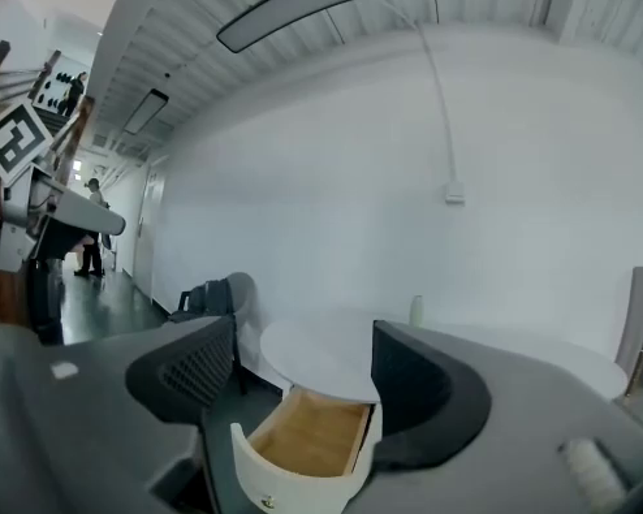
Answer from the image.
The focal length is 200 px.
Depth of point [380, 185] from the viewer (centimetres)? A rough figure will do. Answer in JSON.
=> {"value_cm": 91}
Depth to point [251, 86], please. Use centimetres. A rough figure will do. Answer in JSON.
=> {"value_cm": 132}
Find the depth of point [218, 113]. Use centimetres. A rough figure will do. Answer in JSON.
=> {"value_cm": 152}
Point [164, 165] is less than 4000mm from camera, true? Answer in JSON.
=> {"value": true}
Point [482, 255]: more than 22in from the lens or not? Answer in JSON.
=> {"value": true}
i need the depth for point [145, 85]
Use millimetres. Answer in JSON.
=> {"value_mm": 1084}
